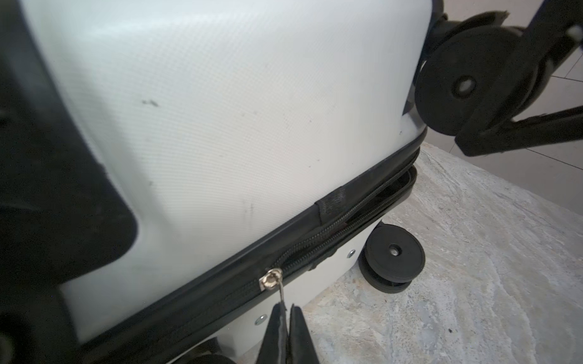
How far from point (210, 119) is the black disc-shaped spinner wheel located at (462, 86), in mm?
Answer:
149 millimetres
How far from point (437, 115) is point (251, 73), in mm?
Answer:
135 millimetres
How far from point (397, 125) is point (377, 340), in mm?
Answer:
180 millimetres
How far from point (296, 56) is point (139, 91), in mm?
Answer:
47 millimetres
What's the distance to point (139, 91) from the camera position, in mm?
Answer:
51 millimetres
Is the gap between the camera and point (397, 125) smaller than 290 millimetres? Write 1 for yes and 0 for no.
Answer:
1
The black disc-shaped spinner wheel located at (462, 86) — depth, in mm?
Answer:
133 millimetres
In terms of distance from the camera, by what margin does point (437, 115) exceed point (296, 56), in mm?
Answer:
72 millimetres
